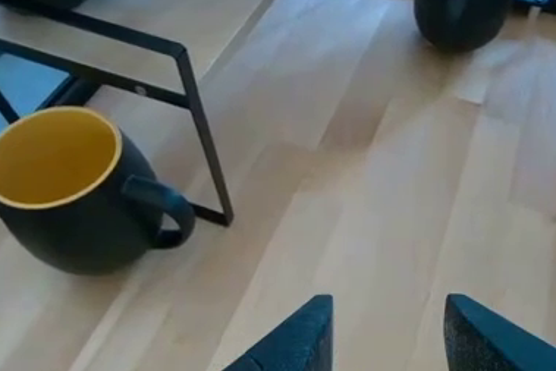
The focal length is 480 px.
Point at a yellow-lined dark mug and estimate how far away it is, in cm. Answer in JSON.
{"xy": [82, 203], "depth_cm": 29.8}
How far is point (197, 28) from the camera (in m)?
0.32
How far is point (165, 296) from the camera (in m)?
0.38
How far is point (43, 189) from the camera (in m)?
0.35
